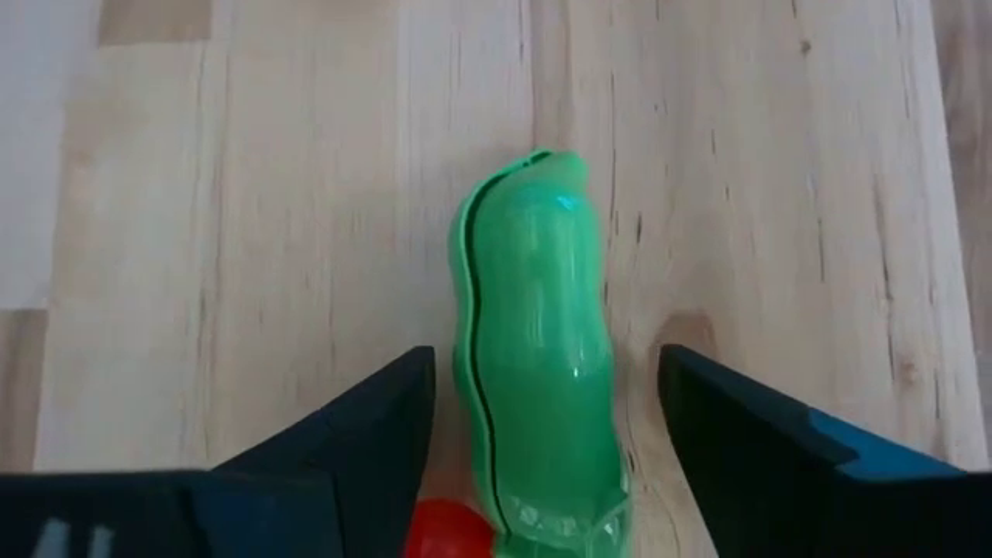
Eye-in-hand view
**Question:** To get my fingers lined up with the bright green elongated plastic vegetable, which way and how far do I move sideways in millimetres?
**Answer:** Left 6 millimetres

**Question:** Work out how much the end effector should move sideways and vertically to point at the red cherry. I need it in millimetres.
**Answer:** Left 22 millimetres; down 30 millimetres

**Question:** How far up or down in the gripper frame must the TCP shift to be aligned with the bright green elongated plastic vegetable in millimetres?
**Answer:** Up 14 millimetres

